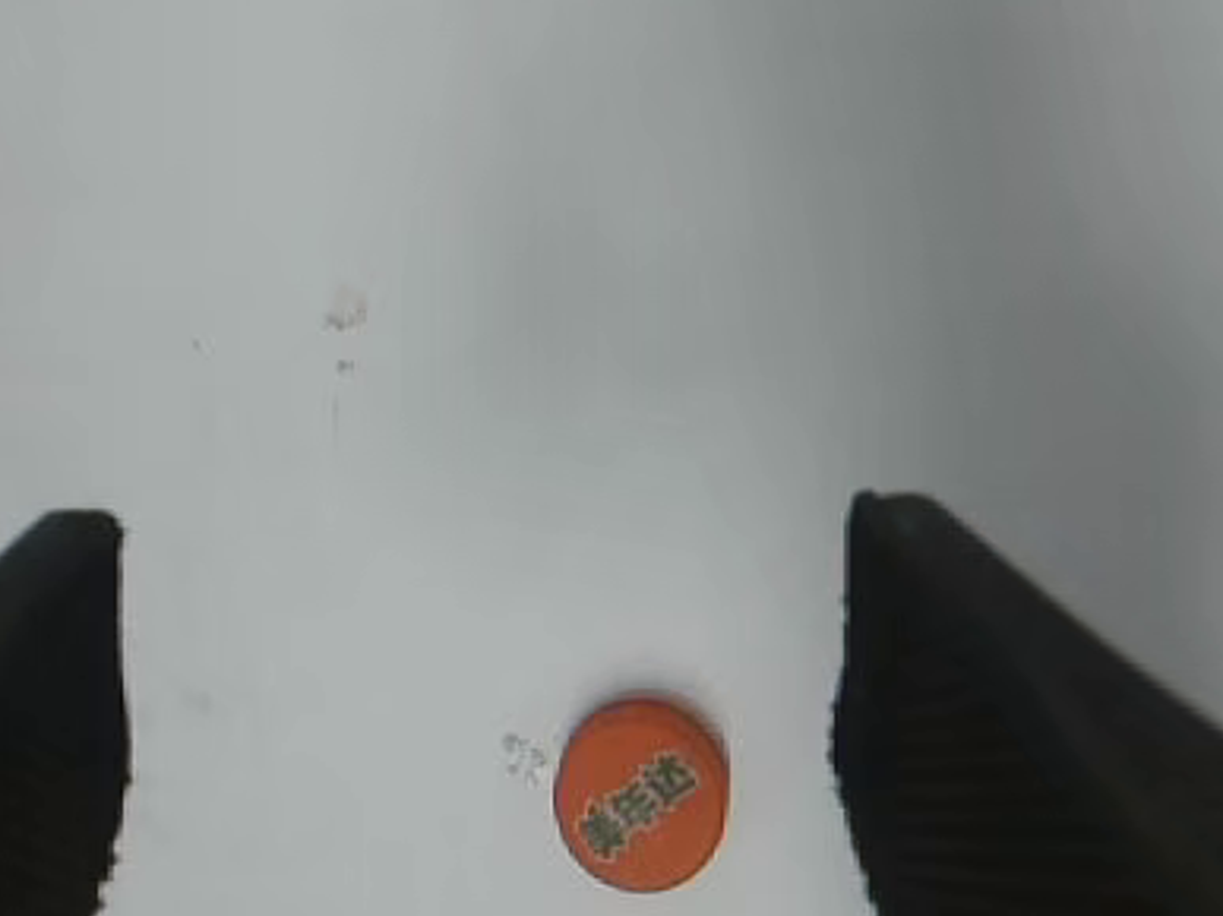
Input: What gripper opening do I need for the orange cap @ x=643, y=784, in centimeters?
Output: 2.9 centimeters
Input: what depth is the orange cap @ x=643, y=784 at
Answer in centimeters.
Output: 25.4 centimeters
